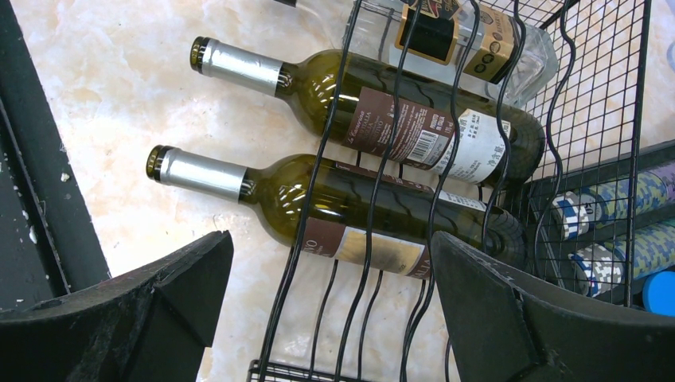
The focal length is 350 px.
the wine bottle near x=271, y=189 horizontal side vs hand	Left.
fingertips to the brown label near x=423, y=137	5.9 inches.
the wine bottle near x=271, y=189 z-depth	9.8 inches.
the labelled bottle near x=439, y=43 side relative to gripper (left/right)	Right.
the labelled bottle near x=439, y=43 along-axis distance ahead of gripper	7.8 inches.
